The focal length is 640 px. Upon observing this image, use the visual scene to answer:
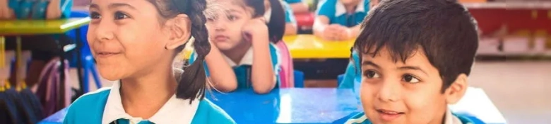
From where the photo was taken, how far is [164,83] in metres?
1.05

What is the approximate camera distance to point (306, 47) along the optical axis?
1957 millimetres

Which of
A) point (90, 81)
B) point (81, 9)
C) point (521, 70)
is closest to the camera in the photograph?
point (81, 9)

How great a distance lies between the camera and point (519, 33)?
3.92 metres

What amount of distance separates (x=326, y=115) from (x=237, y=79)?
0.73ft

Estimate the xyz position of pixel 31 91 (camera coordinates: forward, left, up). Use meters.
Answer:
(2.16, 0.83, -0.10)

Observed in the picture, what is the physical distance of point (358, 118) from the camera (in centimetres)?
111

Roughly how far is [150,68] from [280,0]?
738 millimetres

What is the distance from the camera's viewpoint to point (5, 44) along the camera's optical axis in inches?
84.0

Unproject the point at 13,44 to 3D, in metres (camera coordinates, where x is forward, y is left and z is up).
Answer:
(2.36, 0.97, 0.06)

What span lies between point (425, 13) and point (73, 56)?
112cm

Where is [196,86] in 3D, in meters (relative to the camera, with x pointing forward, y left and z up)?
(1.07, 0.13, -0.04)

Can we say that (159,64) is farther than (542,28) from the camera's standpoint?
No

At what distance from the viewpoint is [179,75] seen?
1.06 m

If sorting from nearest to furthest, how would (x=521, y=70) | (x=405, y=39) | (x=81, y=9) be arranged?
(x=405, y=39)
(x=81, y=9)
(x=521, y=70)

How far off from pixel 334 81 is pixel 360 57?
2.08 ft

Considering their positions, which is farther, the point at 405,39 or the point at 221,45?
the point at 221,45

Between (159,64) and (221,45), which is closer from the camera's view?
(159,64)

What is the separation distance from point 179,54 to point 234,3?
0.40 meters

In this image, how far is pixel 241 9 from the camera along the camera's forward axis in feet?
4.74

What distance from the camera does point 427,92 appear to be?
3.22 feet

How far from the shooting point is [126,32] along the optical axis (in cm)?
99

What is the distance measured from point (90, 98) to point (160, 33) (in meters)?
0.18
